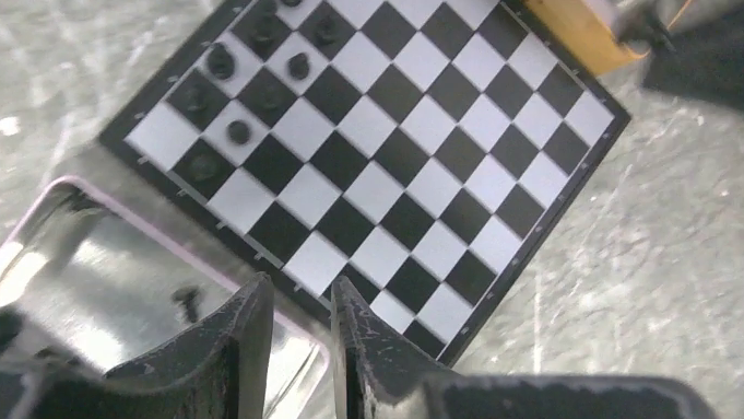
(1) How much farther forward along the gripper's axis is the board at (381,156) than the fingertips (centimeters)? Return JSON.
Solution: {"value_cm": 16}
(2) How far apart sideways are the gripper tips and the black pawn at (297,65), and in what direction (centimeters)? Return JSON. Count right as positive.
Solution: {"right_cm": -1}
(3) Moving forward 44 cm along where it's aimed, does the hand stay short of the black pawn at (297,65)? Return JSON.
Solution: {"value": false}
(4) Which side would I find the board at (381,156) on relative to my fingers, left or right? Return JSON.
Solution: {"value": "right"}
